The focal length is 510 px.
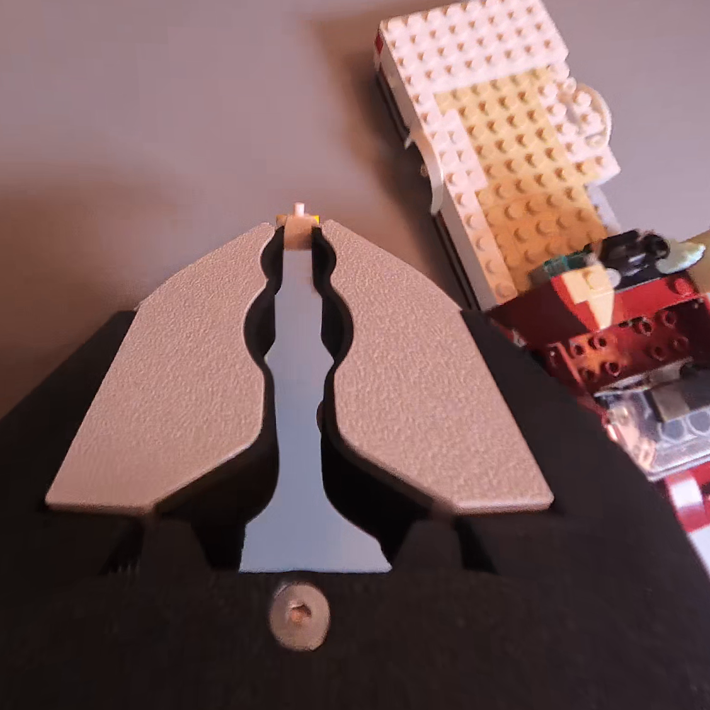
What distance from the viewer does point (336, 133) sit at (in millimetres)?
190

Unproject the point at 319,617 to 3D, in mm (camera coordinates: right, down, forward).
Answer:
(-4, 25, 57)

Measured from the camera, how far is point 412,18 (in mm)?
172

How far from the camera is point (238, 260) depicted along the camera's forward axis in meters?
0.105

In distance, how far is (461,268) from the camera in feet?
0.608

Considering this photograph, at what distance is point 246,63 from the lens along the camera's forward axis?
0.187 meters

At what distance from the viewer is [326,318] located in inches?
4.12

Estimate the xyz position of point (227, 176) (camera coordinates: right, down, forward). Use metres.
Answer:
(-0.050, -0.070, 0.182)

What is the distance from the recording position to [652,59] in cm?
21.3

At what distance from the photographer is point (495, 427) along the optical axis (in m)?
0.080

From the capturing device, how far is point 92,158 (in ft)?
0.574

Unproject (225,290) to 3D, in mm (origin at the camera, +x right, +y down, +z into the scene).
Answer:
(-26, -14, 97)
